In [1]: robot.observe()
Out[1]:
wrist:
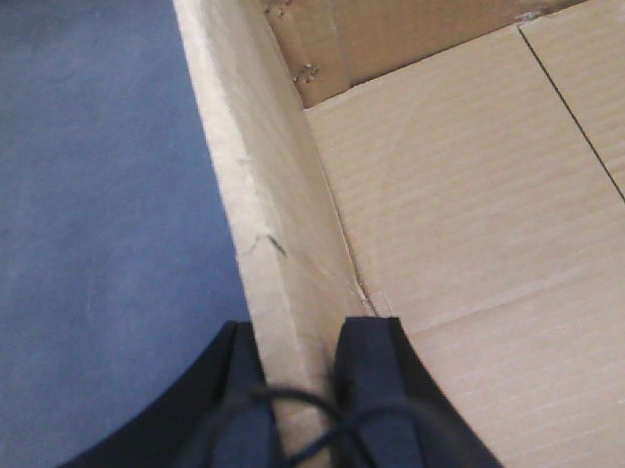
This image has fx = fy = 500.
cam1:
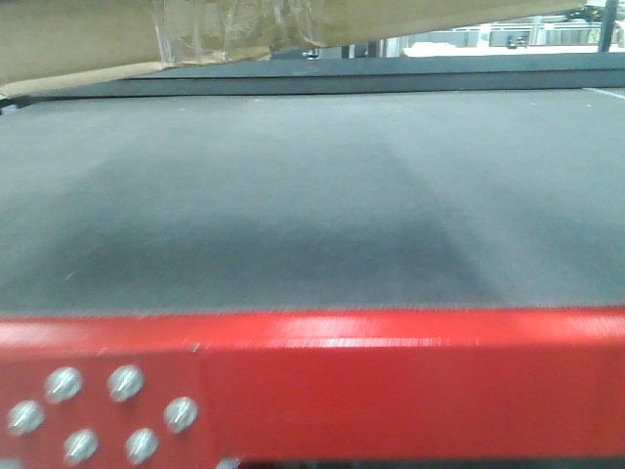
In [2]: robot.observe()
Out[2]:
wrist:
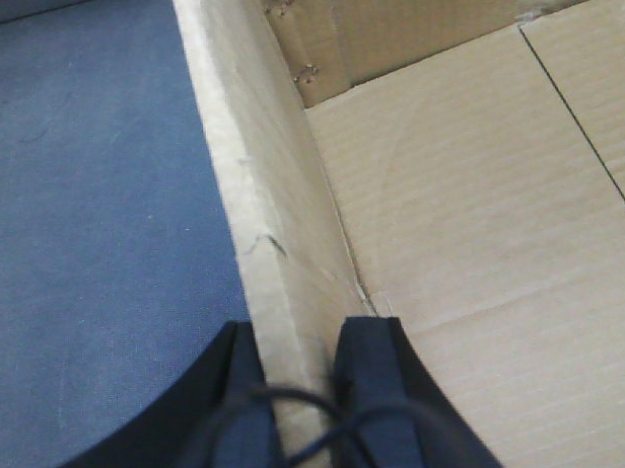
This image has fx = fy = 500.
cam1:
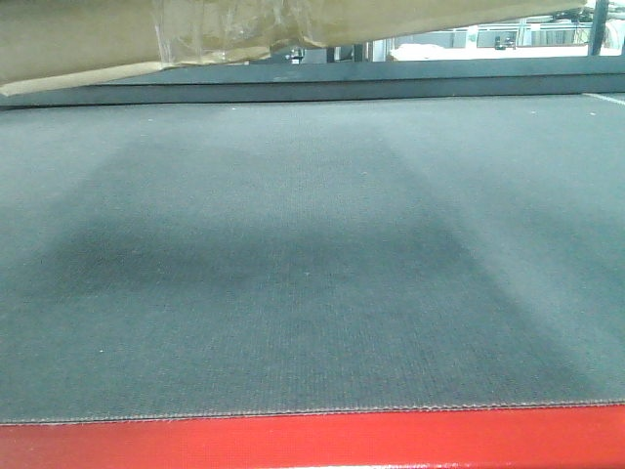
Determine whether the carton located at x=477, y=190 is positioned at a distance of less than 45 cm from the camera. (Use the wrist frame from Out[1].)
yes
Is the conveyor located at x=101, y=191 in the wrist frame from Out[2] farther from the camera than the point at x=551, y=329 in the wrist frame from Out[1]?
yes
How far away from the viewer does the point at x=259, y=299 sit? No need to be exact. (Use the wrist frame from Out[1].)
approx. 10 cm
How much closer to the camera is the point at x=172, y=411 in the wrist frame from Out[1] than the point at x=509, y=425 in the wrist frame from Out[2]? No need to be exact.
18 cm
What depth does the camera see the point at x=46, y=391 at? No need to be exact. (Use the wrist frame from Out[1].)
approx. 47 cm
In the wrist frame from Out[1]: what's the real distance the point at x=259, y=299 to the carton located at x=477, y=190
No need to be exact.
approx. 23 cm
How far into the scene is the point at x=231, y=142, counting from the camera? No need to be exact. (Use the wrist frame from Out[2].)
approx. 11 cm
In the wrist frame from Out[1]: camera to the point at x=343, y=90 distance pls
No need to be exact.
approx. 32 cm
